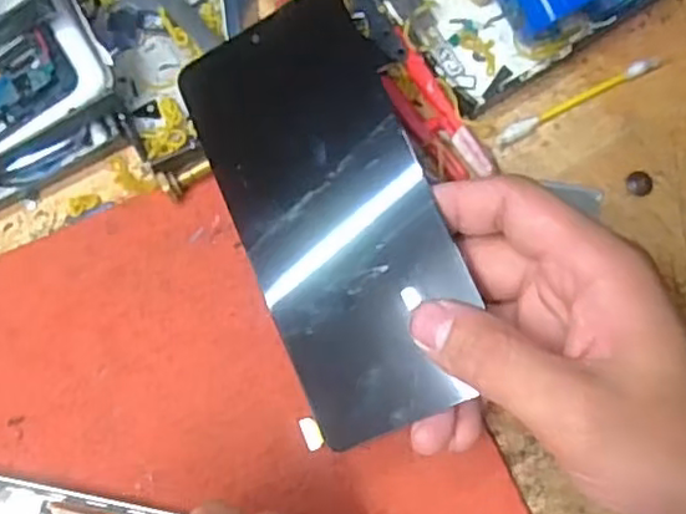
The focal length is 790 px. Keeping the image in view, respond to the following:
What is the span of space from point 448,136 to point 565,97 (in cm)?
5.4

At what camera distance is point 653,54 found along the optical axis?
33.6 cm

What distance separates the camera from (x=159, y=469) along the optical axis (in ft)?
0.995

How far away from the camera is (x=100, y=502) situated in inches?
11.69

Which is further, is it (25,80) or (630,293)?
(25,80)

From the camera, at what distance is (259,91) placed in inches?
11.67

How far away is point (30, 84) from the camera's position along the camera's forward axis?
0.305m

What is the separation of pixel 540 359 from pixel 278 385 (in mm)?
114

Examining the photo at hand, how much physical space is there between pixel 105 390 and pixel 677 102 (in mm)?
263

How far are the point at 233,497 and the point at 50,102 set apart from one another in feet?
0.556

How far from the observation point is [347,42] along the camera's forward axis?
0.948 ft

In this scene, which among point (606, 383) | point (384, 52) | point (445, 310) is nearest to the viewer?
point (606, 383)

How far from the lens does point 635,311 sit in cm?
23.6

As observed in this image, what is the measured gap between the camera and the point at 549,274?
0.840ft

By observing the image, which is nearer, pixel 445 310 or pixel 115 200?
pixel 445 310

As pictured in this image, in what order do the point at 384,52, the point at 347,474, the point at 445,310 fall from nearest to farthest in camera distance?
1. the point at 445,310
2. the point at 347,474
3. the point at 384,52

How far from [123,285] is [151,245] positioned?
20 millimetres

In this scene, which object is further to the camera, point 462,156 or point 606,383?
point 462,156

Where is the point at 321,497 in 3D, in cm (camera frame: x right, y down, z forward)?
(-0.8, 9.1, 29.6)

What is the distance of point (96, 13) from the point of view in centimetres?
34.3

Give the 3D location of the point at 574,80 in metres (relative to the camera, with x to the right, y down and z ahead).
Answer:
(0.098, -0.075, 0.336)

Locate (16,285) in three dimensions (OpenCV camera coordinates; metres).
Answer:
(-0.134, 0.012, 0.326)

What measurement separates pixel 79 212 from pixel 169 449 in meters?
0.106
